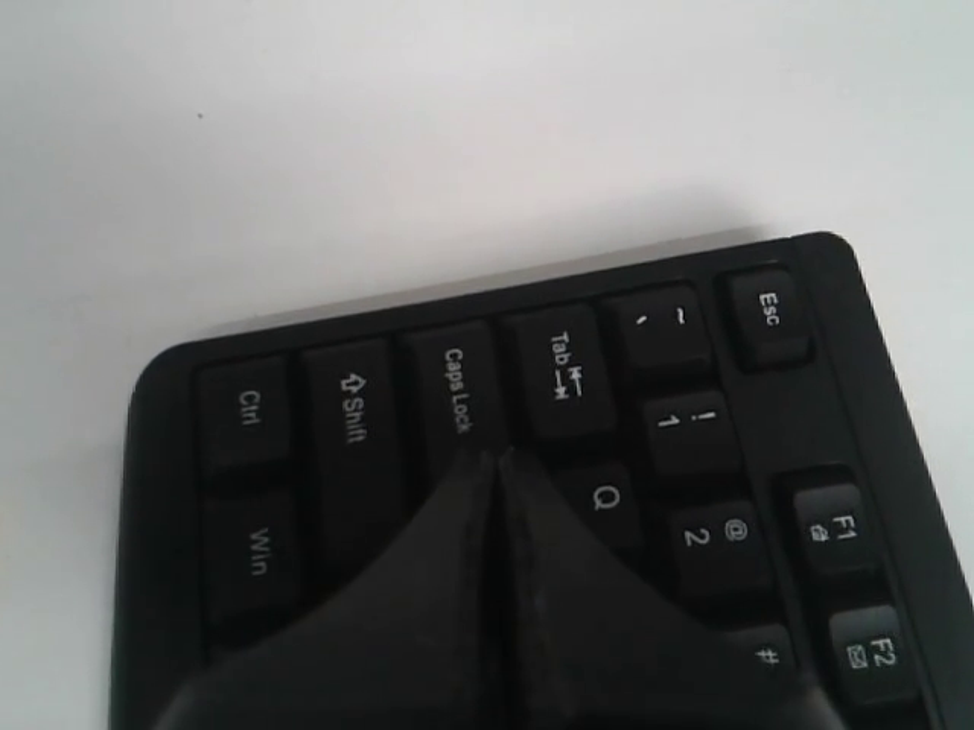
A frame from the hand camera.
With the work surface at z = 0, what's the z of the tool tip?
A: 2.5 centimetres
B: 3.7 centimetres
A: 2.5 centimetres

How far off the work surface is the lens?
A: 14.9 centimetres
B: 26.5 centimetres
A: 14.9 centimetres

